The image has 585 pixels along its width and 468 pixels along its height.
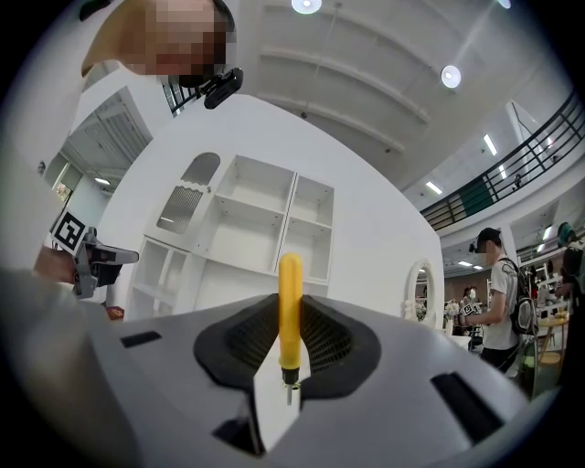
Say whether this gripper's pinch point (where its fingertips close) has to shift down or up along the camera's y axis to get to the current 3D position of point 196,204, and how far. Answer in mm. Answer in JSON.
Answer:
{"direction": "up", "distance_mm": 181}

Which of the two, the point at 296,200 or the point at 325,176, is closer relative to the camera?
the point at 296,200

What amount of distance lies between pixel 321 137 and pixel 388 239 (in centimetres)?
137.0

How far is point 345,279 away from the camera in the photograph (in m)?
0.930

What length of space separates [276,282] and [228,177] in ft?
2.402

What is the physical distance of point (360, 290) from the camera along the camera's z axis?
0.929 m

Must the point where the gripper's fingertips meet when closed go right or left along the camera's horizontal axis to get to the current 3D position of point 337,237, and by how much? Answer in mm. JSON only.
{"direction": "right", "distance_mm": 355}

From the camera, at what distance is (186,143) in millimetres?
1031

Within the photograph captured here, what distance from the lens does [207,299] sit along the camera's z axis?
71.5 centimetres

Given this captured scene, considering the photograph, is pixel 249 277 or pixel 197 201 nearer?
pixel 197 201

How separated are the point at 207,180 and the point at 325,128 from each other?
4.517m

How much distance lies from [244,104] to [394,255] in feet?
8.286

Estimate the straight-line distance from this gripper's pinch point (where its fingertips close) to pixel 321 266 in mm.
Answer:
717

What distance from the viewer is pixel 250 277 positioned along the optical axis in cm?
82.7

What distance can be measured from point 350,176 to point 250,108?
5.057 feet

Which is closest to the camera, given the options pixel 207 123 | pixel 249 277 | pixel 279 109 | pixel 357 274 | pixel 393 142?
pixel 249 277

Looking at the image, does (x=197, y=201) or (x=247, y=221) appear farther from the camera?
(x=247, y=221)

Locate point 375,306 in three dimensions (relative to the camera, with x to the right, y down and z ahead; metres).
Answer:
(0.654, 0.609, 0.911)

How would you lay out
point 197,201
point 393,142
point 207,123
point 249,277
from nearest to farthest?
point 197,201 < point 249,277 < point 207,123 < point 393,142

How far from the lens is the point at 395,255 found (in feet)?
3.665

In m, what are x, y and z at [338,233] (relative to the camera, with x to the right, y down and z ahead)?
(0.360, 0.030, 1.042)

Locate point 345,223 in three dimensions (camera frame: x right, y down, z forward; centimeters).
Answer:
(43.2, -5.1, 108.9)

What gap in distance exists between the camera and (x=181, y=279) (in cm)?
49.2

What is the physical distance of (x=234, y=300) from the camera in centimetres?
75.6

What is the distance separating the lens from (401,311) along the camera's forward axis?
3.118 feet

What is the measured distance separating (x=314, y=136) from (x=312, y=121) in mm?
3181

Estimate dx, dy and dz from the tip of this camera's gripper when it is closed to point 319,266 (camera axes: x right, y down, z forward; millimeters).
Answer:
(169, 168, 696)
